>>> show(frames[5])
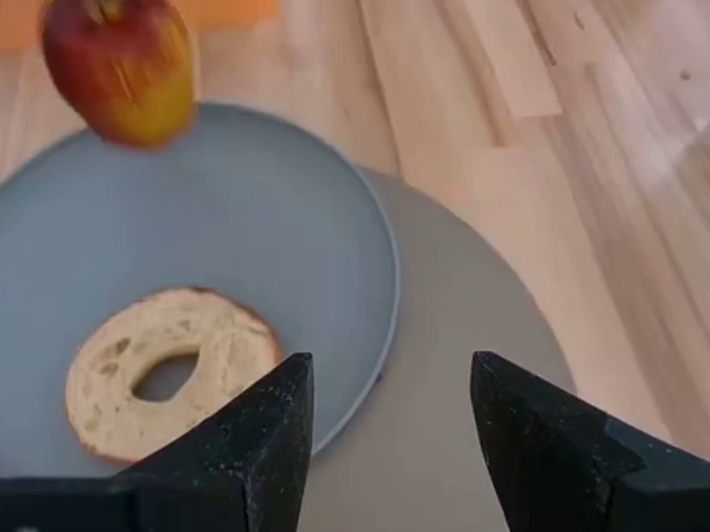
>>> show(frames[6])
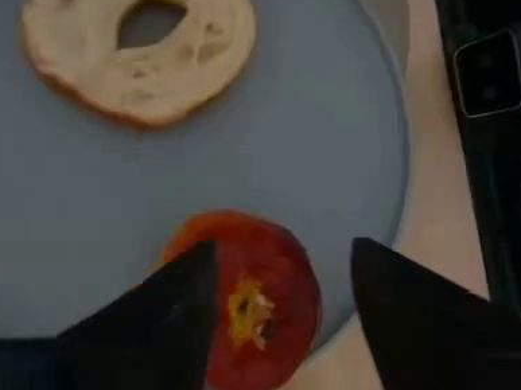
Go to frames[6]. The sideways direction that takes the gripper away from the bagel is right.
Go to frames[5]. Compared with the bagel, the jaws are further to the right in the image.
